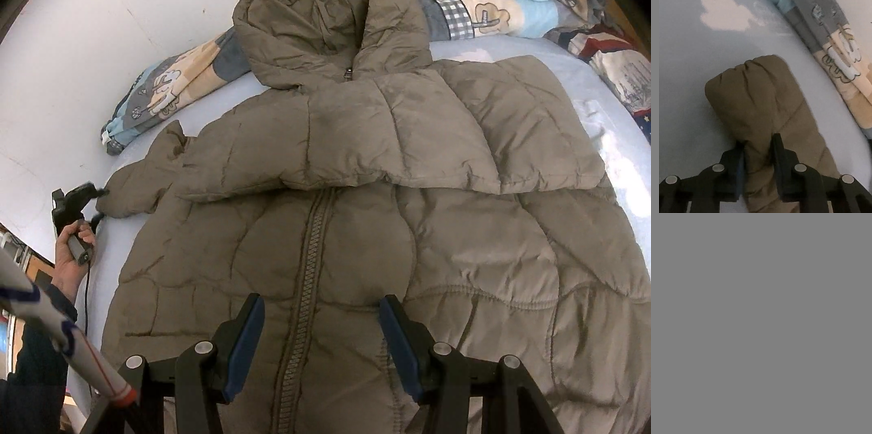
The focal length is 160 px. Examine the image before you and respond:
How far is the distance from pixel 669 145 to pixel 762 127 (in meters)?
0.074

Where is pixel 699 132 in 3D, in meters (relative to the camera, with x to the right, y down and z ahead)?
(-0.055, 0.023, 0.123)

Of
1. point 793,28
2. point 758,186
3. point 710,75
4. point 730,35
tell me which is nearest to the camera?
point 758,186

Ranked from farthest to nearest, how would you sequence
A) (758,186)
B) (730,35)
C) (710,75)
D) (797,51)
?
(797,51)
(730,35)
(710,75)
(758,186)

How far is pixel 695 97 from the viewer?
5.24 inches

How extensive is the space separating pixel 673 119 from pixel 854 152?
1.261 feet

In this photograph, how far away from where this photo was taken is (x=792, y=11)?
1.156 ft

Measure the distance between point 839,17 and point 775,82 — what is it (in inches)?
16.17

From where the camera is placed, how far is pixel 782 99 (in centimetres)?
14.1

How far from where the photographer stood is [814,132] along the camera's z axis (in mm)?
161

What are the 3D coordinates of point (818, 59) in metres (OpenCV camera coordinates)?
(0.144, -0.124, 0.388)

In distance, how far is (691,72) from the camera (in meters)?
0.140

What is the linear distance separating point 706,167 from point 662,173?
3.8 centimetres

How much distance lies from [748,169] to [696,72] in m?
0.105

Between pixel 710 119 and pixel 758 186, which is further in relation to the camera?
pixel 710 119

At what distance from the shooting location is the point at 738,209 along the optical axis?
113mm

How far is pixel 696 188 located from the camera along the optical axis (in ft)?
0.202

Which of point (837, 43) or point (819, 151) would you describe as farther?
point (837, 43)

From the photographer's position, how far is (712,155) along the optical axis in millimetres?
122

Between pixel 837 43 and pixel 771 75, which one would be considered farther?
pixel 837 43

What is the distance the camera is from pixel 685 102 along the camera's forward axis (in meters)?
0.125

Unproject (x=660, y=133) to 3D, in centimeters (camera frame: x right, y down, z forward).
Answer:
(-8.1, 2.2, 9.9)

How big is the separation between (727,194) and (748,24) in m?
0.263
